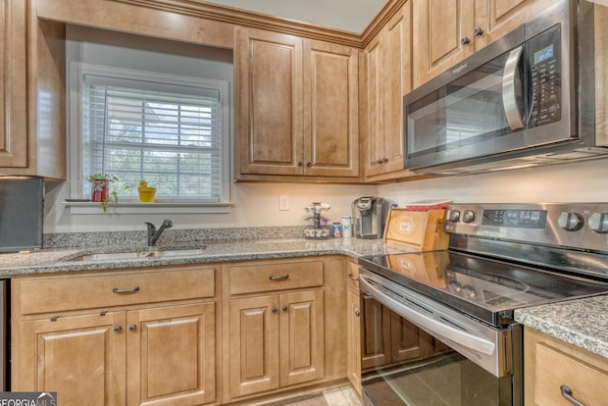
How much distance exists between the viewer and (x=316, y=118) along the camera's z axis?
206 cm

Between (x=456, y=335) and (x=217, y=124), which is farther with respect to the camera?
(x=217, y=124)

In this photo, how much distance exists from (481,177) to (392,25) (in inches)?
42.3

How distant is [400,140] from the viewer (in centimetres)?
175

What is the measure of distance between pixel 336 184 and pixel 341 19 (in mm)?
1417

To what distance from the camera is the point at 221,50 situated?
2.23 m

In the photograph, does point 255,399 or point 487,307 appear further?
point 255,399

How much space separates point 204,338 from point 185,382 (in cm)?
23

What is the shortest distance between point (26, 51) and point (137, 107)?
0.60m

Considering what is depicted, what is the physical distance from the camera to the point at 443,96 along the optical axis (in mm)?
1349

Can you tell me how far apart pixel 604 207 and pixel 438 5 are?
44.5 inches

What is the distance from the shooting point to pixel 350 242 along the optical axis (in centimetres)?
199

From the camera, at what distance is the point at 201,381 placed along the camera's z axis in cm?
156

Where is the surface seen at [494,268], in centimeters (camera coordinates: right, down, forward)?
(80, 27, 123)

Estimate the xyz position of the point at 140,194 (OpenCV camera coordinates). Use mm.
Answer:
(-1095, -56, 1999)

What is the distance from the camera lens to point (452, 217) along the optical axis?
1.62m

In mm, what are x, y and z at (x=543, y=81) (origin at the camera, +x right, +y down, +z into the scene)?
(751, -379, 917)

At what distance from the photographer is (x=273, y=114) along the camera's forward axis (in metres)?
1.98

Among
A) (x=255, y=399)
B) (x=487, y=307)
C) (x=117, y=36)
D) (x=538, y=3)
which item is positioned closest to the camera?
(x=487, y=307)

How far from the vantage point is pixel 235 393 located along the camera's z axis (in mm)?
1612

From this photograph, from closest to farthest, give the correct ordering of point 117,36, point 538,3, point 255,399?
point 538,3 < point 255,399 < point 117,36

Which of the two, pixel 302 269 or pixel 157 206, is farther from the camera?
pixel 157 206

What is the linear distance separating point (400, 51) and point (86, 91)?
2.05 metres
